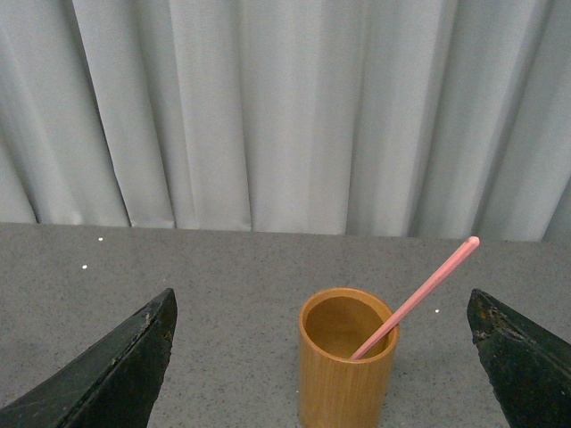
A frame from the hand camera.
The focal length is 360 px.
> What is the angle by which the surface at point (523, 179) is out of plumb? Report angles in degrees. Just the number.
3
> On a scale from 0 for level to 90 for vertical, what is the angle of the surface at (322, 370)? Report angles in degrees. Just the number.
88
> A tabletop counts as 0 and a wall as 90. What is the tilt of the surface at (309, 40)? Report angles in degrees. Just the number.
89
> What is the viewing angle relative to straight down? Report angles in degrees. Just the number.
59
